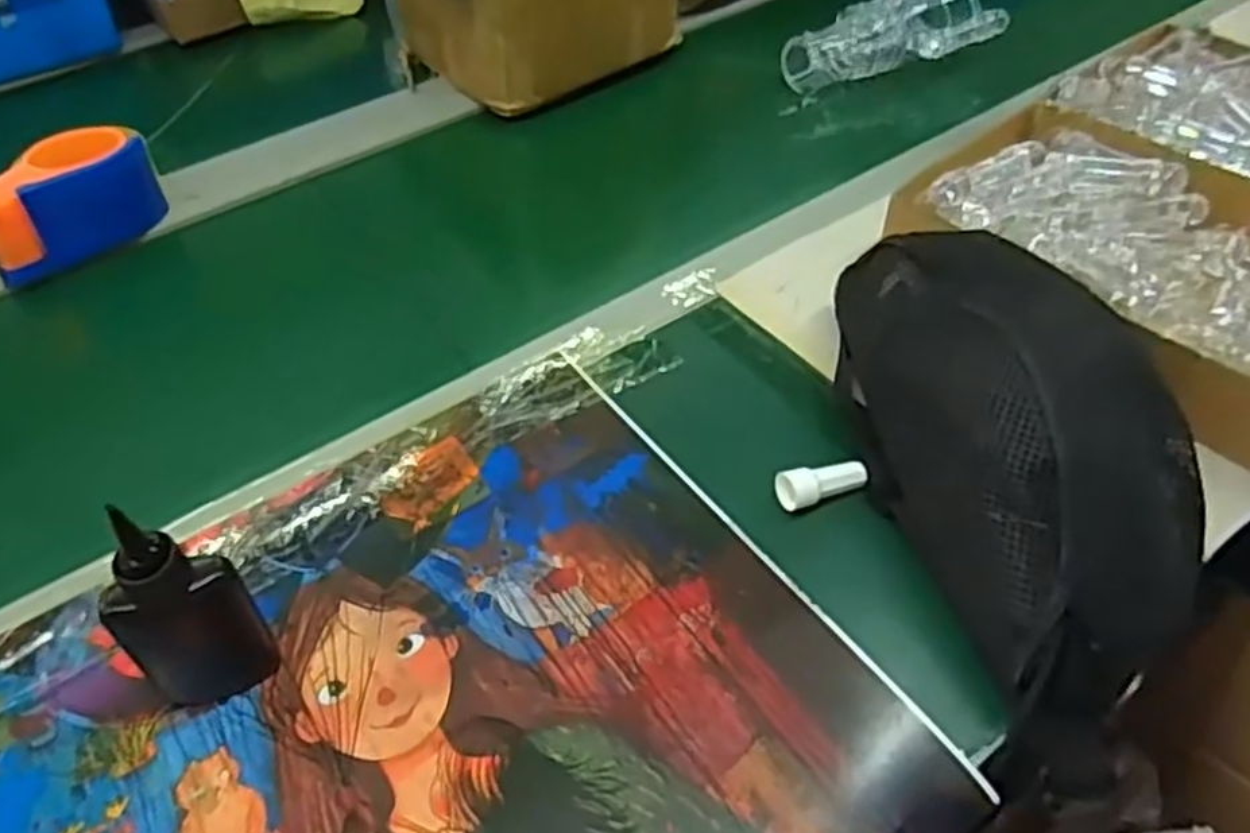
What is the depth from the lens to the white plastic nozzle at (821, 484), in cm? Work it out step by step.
Opposite edges: (775, 496), (868, 472)
Real span across the view ≈ 5.4 cm
Apparent span = sqrt((868 - 775)^2 + (496 - 472)^2) = 96 px
Focal length ≈ 870 px
Depth = focal length * real span / apparent span = 870 * 5.4 / 96 = 48.9 cm
